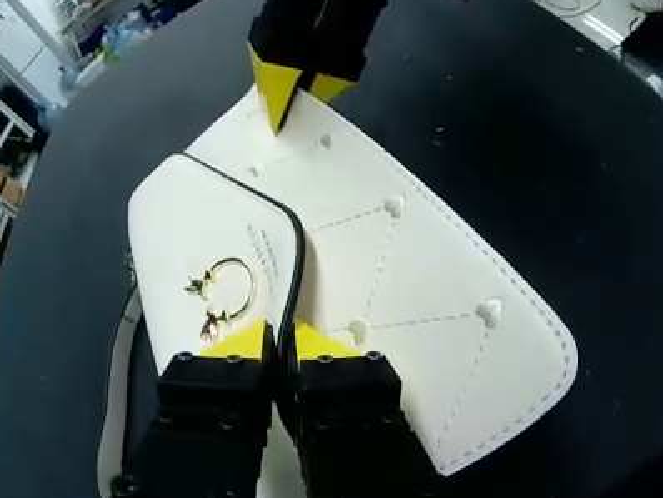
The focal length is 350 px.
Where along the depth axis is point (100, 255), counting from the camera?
9.9 inches
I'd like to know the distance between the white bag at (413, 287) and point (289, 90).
4.1 inches
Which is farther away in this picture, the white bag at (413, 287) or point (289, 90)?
Point (289, 90)
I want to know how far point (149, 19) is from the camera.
126.2 inches
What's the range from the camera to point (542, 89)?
6.8 inches
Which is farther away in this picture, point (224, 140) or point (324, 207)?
Point (224, 140)
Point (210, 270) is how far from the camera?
5.3 inches
